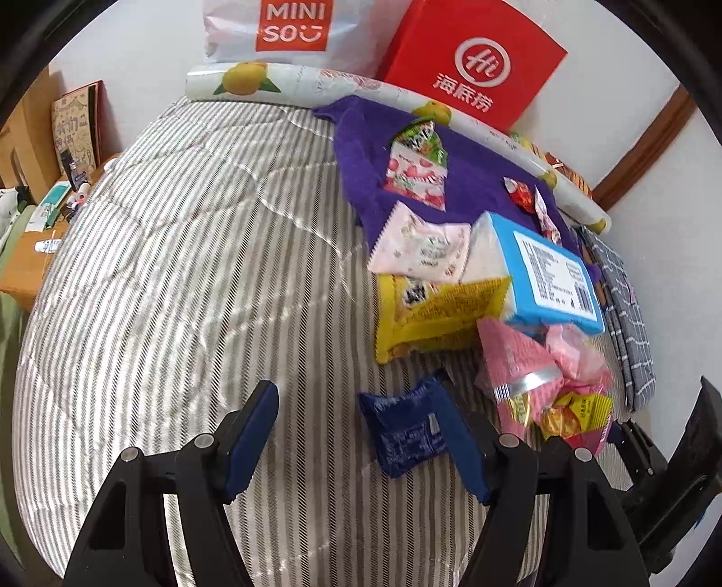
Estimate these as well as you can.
> What's the depth to the blue wipes pack at 546,270? (in inches) Use a full sentence.
The scene depth at the blue wipes pack at 546,270 is 7.1 inches.
> distance from camera to the green-pink packet at 419,166? (in inches) Use a full sentence.
The green-pink packet at 419,166 appears at a camera distance of 9.8 inches.
> Could you work out the distance between the dark blue packet at 401,433 and the green-pink packet at 419,166? (in inches) Use a full sentence.
The 3D distance between the dark blue packet at 401,433 and the green-pink packet at 419,166 comes to 9.6 inches.
> Could you estimate how far the dark blue packet at 401,433 is from the camera? (in inches) Use a full sentence.
Measured from the camera, the dark blue packet at 401,433 is 5.4 inches away.
> Report the depth value at the pale pink packet at 424,249. (in inches) Use a full sentence.
The range from the camera to the pale pink packet at 424,249 is 7.3 inches.
> Say the depth of the yellow bag at 432,311. (in inches) Use a full sentence.
The camera sees the yellow bag at 432,311 at a depth of 6.1 inches.
